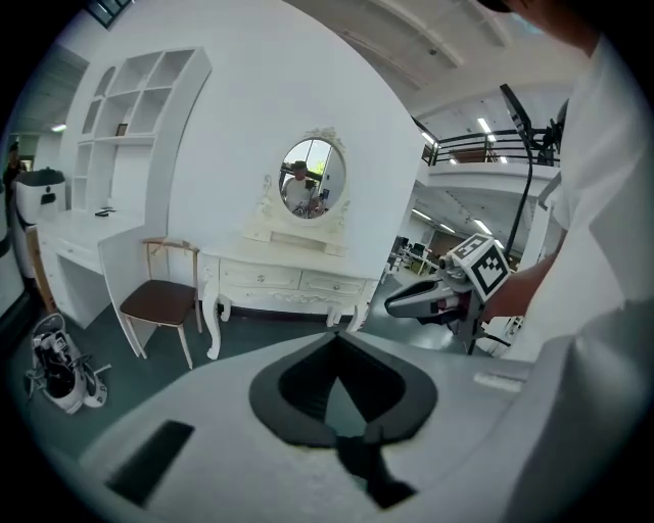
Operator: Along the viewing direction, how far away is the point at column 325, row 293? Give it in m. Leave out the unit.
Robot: 0.896
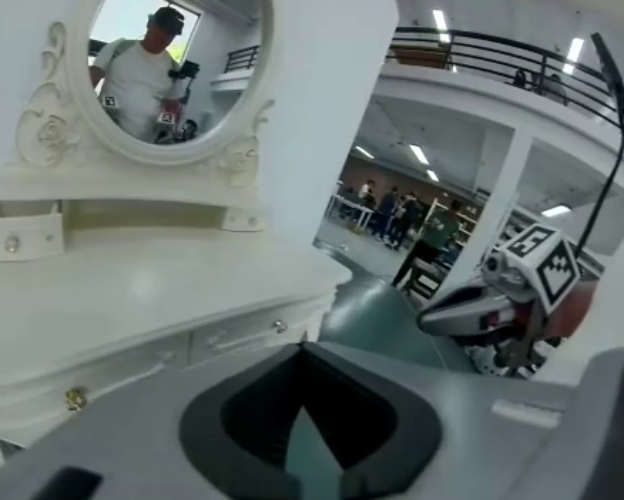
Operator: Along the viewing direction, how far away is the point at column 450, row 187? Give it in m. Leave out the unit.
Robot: 4.884
